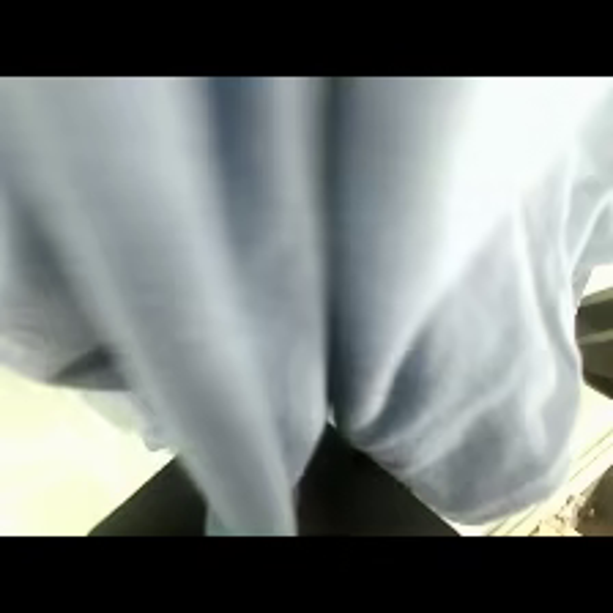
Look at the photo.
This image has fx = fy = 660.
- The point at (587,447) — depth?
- About 52.4 cm.
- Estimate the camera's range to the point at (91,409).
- Looks like 19.2 cm.
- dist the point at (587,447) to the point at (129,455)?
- Looks like 43.3 cm.
